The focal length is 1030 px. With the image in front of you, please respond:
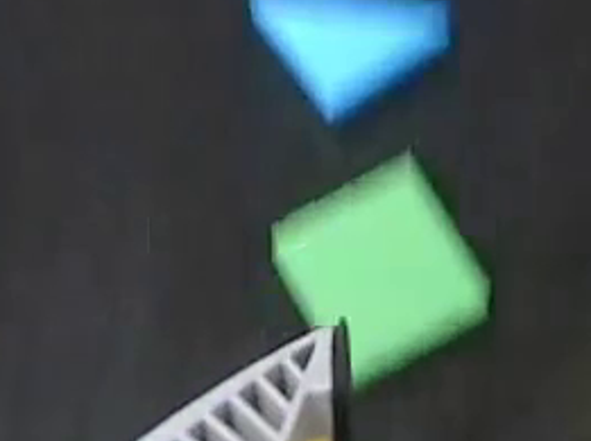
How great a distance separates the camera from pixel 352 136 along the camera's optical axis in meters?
0.23

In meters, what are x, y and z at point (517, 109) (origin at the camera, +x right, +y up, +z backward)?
(0.050, 0.025, -0.226)

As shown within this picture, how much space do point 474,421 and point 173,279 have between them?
0.07m

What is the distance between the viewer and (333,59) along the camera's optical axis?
225mm

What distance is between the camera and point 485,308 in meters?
0.22

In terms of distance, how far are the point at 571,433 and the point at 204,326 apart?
0.266 ft

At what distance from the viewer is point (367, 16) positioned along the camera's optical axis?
0.23m

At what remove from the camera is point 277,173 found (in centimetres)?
23.1

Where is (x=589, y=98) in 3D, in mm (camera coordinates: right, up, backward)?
(66, 27, -225)

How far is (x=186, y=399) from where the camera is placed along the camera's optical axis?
0.23m

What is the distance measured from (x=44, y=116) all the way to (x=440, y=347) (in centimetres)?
10.3

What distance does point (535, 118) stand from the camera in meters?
0.23

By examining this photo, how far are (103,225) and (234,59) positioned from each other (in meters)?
0.05

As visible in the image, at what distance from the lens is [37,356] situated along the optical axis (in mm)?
233

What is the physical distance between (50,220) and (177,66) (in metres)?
0.04

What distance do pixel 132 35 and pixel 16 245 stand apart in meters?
0.05

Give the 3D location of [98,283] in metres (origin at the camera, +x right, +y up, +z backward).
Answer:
(-0.043, -0.014, -0.233)

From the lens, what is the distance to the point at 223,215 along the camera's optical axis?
0.757 feet
